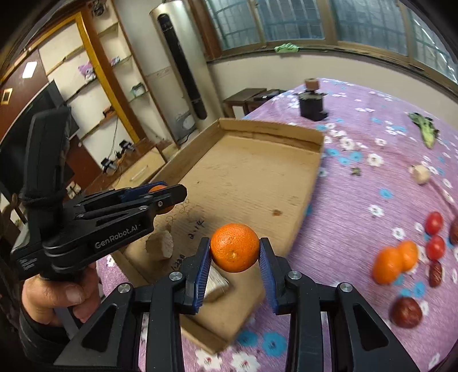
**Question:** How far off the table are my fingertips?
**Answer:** ~5.9cm

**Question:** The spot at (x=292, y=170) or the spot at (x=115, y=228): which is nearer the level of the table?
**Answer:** The spot at (x=292, y=170)

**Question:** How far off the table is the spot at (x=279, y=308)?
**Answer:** ~9.4cm

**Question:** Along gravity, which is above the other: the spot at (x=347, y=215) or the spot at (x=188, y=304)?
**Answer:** The spot at (x=188, y=304)

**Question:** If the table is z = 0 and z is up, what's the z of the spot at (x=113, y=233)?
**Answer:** ~11.6cm

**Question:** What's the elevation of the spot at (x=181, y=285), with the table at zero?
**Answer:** ~10.2cm

